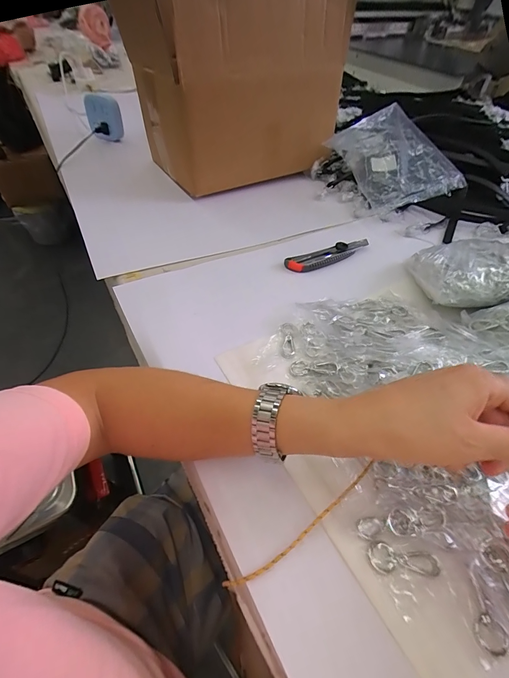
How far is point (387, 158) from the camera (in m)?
0.66
